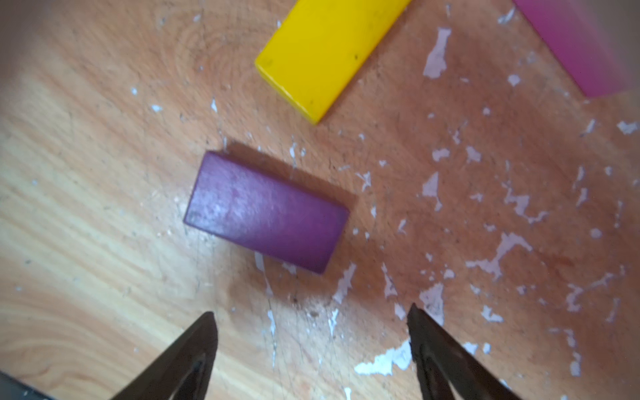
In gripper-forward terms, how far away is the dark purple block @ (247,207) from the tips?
13 millimeters.
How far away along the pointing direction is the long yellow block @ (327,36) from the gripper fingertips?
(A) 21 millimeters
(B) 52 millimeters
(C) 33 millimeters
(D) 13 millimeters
(C) 33 millimeters
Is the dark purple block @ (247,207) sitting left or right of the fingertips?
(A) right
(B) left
(B) left
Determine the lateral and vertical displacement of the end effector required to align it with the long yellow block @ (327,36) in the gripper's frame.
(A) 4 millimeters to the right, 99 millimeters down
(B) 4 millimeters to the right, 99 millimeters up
(B) 4 millimeters to the right, 99 millimeters up
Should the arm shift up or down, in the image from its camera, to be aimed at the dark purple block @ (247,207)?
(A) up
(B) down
(A) up
